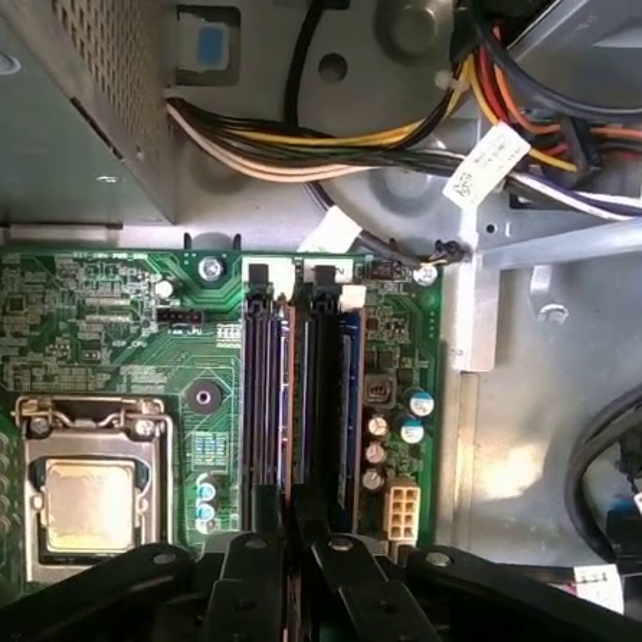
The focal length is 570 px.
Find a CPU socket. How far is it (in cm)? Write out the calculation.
Pixel: (100, 493)
Endpoints: (23, 490), (170, 481)
Size in the image = √((170 − 23)² + (490 − 481)²) = 147 px
Real size ≈ 5.0 cm
Distance = focal length × real size ÷ size in the image = 570 × 5.0 ÷ 147 = 19.4 cm
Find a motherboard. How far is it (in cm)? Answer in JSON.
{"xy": [9, 416], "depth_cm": 19.4}
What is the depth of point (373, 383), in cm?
18.9
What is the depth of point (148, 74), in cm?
13.7
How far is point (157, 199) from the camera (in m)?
0.155
